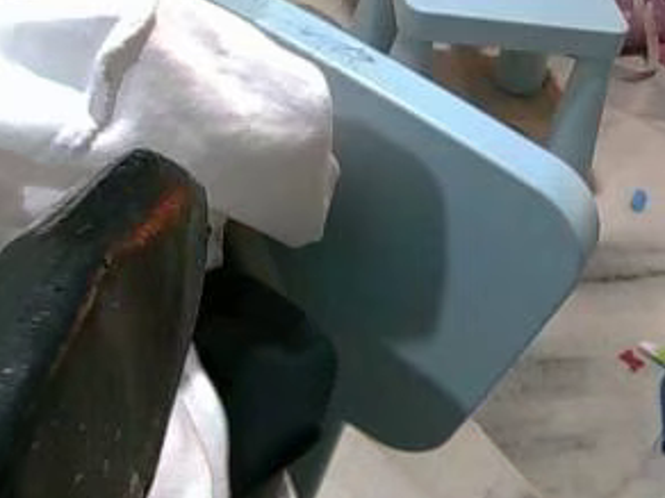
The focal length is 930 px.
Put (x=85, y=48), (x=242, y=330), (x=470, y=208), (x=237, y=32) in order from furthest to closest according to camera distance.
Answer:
(x=470, y=208)
(x=242, y=330)
(x=237, y=32)
(x=85, y=48)

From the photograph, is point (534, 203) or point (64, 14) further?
point (534, 203)

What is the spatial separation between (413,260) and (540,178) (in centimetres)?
7.3

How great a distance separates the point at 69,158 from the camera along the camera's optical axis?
257mm

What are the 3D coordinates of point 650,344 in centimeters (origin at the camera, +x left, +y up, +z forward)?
(-40.4, -12.2, 115.1)

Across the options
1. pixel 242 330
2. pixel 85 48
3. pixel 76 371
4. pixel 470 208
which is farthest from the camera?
pixel 470 208

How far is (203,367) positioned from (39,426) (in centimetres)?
26.0

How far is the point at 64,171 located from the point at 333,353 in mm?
125

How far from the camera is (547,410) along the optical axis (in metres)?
1.068

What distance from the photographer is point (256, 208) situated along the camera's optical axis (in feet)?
1.015

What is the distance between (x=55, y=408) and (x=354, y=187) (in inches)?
13.80

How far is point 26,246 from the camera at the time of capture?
0.077 m

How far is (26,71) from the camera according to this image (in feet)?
0.852

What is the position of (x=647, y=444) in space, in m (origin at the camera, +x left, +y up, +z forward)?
(-0.366, -0.226, 1.061)

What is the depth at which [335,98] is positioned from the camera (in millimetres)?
398

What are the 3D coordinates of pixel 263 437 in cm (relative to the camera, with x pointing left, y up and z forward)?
(2.1, -6.0, 30.4)

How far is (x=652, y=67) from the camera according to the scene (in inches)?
60.30

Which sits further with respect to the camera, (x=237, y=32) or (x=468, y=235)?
(x=468, y=235)

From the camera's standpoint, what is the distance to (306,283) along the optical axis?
1.486ft

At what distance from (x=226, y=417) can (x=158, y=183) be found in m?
0.227

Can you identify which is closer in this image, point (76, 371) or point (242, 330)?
point (76, 371)

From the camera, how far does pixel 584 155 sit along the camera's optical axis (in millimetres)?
1211

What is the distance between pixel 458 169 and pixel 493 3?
0.781 meters
